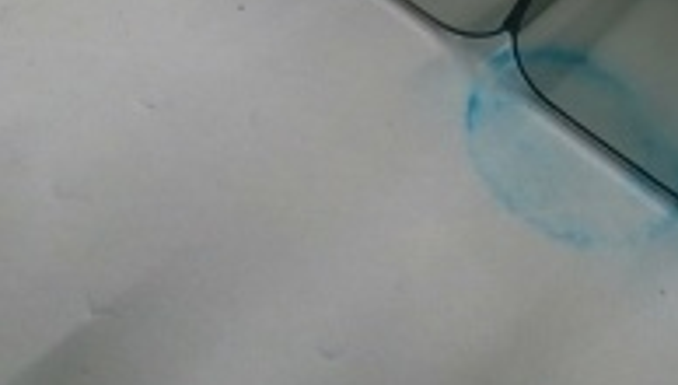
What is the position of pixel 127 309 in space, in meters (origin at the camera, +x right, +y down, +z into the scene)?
(-0.033, 0.018, 0.118)

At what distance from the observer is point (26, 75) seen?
137 mm

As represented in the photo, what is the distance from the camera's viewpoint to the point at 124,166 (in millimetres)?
131

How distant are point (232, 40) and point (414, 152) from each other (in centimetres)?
4.3

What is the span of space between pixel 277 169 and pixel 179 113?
0.070ft

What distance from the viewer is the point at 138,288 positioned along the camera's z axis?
0.120 metres

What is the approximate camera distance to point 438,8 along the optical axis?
164 mm

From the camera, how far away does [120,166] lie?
0.429 ft

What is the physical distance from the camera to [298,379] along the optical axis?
11.9 centimetres

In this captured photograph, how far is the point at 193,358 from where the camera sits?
0.116 meters

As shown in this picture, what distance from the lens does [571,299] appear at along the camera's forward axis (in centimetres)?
13.7

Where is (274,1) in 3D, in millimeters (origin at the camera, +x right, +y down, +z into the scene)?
(-14, -41, 160)

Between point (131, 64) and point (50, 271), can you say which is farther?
point (131, 64)

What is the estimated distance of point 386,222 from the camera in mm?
137

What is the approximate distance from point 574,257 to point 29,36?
110 millimetres

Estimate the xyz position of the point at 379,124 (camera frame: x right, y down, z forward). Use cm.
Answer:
(0.8, -1.3, 14.8)

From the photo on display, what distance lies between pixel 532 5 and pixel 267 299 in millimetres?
75

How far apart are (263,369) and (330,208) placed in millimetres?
32

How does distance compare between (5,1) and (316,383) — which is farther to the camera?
(5,1)

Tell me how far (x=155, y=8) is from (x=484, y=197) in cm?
7.6

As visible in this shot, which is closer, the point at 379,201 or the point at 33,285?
the point at 33,285
